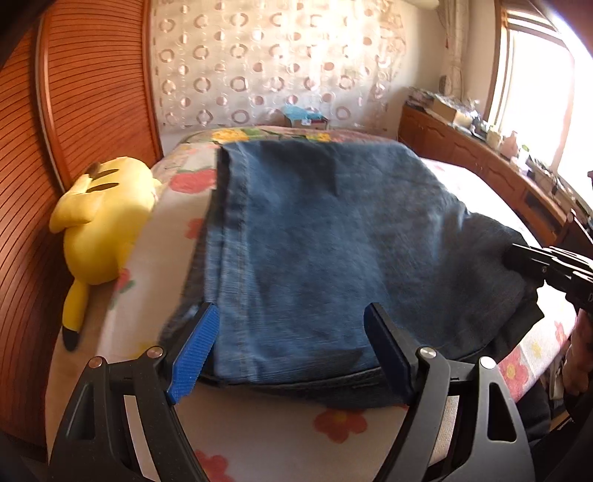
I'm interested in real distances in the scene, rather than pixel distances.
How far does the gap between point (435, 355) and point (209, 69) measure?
211.0 cm

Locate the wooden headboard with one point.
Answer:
(74, 96)

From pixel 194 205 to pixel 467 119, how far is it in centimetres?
200.8

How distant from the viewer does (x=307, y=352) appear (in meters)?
0.11

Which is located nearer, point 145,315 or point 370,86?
point 145,315

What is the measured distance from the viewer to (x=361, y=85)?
1.56 meters

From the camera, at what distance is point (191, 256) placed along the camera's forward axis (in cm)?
18.7

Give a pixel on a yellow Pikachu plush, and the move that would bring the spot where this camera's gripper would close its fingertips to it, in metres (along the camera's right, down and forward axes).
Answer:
(100, 219), offset (-0.354, -0.092, 0.187)

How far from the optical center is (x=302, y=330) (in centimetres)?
12.2

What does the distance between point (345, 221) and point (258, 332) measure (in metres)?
0.11

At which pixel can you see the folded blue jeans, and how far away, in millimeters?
(326,241), 167 millimeters

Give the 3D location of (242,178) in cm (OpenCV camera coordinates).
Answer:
(-3.9, -5.9, 18.0)

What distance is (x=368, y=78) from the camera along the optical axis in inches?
59.61

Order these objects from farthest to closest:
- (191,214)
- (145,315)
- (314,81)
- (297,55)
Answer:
(314,81) → (297,55) → (191,214) → (145,315)

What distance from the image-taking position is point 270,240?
0.536ft

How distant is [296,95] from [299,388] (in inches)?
81.75

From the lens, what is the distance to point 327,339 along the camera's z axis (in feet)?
0.39

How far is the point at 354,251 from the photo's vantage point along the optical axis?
16.3 cm

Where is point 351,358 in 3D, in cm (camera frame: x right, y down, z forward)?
(3.2, 5.6, 10.7)

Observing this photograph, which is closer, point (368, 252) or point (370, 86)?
point (368, 252)
